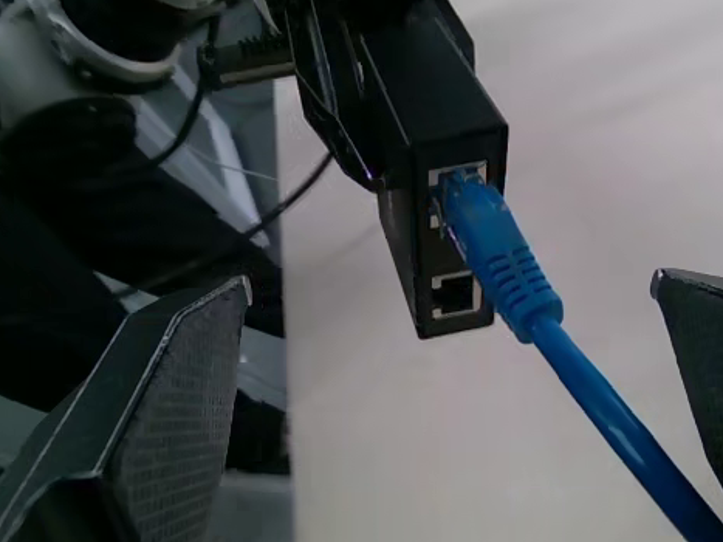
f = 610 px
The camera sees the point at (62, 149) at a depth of 0.291 metres.
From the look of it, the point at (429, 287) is 0.134 metres from the camera.
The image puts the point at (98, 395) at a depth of 0.067 metres.
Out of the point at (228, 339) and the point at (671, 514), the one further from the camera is the point at (228, 339).
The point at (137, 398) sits 0.065 metres from the camera.
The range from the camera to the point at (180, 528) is 0.072 metres.
